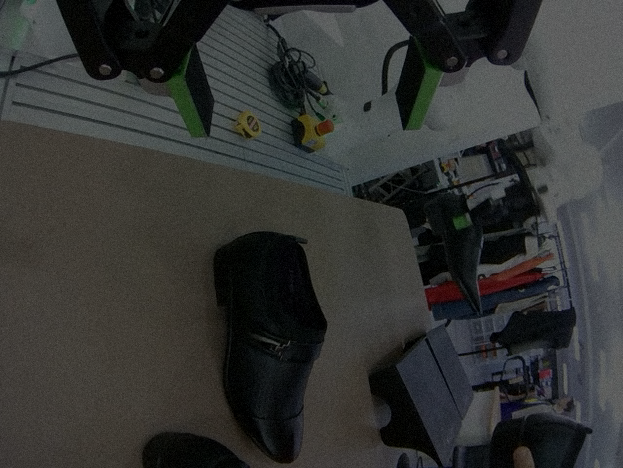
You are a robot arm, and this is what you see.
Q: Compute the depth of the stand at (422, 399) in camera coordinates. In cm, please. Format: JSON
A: {"value_cm": 61.9}
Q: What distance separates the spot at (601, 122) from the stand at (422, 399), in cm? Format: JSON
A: {"value_cm": 412.4}
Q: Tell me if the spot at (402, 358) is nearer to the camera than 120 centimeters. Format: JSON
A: {"value": true}
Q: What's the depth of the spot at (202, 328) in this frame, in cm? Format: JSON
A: {"value_cm": 35.5}
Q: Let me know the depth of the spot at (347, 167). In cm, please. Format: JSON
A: {"value_cm": 117.4}
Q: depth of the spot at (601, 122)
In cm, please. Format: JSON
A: {"value_cm": 291.4}
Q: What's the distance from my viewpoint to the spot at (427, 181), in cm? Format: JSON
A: {"value_cm": 365.2}
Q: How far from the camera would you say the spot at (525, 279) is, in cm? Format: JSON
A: {"value_cm": 162.9}
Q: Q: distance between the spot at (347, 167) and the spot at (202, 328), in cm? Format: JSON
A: {"value_cm": 90.7}
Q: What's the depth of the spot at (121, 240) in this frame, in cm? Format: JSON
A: {"value_cm": 30.0}
